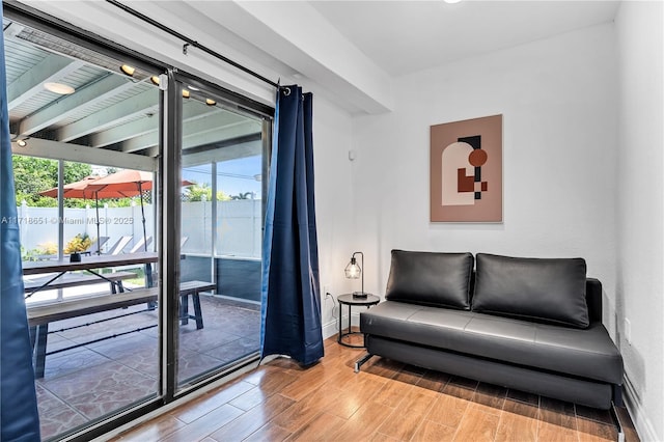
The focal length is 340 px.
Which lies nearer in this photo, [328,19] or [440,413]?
[440,413]

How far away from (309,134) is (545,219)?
2.14 metres

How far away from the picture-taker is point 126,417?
1.96 meters

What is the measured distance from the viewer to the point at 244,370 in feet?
8.89

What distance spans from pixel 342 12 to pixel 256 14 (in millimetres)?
798

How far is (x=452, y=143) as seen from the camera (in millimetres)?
3338

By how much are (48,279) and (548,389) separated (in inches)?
115

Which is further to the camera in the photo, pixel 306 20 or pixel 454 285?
pixel 454 285

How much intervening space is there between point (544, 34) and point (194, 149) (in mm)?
2969

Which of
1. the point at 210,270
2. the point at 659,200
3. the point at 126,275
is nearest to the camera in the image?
the point at 659,200

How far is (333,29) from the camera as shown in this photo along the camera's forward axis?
108 inches

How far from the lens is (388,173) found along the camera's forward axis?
12.3 ft

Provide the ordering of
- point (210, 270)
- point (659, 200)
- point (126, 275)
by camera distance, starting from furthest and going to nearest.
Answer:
point (210, 270), point (126, 275), point (659, 200)

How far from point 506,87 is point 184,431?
3.59m

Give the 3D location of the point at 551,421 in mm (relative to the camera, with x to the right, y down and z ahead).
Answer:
(1306, 1195, 2049)

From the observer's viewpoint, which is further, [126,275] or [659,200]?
[126,275]

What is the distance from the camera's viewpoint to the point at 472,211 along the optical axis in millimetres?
3234

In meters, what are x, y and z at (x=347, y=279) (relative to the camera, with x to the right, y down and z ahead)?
(0.17, 0.67, 3.91)

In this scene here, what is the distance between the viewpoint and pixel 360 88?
10.2 ft

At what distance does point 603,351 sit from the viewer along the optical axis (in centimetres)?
200

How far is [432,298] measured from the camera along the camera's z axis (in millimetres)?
2990

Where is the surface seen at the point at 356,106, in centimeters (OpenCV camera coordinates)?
(26, -121, 362)

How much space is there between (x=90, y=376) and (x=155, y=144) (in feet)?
4.80
